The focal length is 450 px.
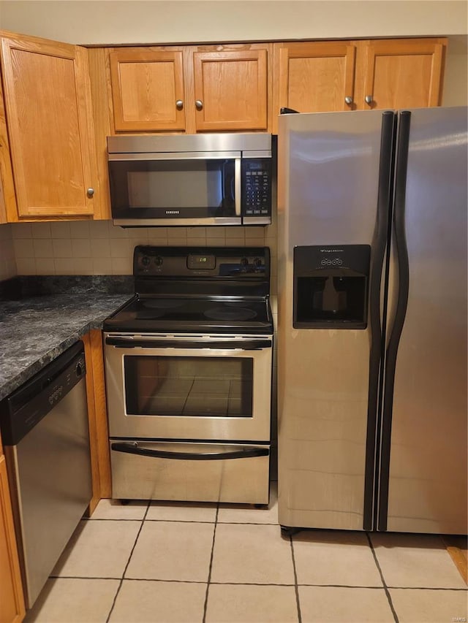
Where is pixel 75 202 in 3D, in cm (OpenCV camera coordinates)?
(-77, -53, 219)

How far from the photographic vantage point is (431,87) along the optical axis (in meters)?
2.05

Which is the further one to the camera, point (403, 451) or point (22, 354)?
point (403, 451)

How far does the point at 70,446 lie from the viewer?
6.11 ft

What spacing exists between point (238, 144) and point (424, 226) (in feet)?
3.07

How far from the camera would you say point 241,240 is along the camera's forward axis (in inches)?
101

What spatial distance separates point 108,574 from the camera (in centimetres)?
181

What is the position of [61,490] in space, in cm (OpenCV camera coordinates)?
(-68, 70, 177)

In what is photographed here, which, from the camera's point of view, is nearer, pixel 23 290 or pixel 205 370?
pixel 205 370

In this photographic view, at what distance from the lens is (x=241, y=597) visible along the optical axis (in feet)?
5.57

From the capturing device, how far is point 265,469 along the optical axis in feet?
7.00

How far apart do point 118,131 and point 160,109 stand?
23cm

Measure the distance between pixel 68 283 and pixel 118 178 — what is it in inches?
31.2

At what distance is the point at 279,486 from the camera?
6.54ft

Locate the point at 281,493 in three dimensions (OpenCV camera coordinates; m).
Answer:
(0.21, 0.80, 1.98)

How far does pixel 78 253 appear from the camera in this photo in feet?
8.65

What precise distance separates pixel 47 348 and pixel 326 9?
190 cm

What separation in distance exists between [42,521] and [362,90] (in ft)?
7.35

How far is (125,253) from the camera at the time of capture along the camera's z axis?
8.59 feet

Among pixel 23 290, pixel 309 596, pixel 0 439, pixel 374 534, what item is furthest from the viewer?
pixel 23 290

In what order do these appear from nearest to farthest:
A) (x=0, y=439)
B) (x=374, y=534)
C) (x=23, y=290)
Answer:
1. (x=0, y=439)
2. (x=374, y=534)
3. (x=23, y=290)

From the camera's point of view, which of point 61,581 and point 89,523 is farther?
point 89,523

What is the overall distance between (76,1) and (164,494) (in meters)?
2.36
